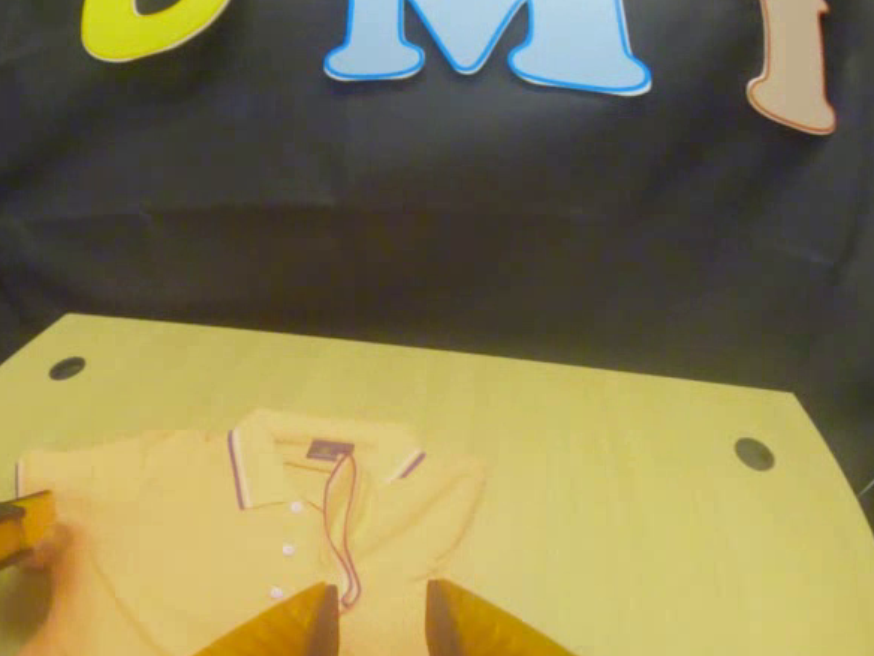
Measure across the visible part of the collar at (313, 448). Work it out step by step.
Physical span ≈ 17.8 cm
Edge pixels: (230, 463), (412, 432)
Apparent span = √((412 − 230)² + (463 − 432)²) = 185 px
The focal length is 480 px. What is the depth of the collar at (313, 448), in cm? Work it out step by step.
Depth = focal length × physical span ÷ apparent span = 480 × 17.8 ÷ 185 = 46.2 cm
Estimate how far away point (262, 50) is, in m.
0.42
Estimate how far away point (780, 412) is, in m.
0.49
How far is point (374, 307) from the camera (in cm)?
61.4
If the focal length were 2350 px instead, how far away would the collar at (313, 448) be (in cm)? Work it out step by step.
Depth = focal length × physical span ÷ apparent span = 2350 × 17.8 ÷ 185 = 226.1 cm
